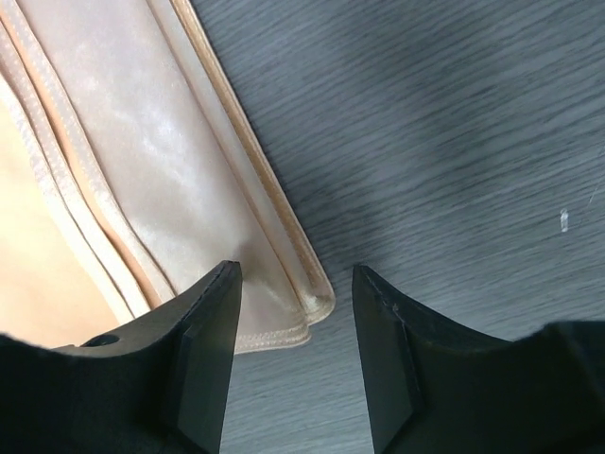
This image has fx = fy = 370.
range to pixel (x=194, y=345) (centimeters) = 8
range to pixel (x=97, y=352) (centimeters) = 6
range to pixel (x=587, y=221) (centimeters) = 13
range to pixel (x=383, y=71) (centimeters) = 13
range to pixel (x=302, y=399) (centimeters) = 18
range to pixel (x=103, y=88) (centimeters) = 15
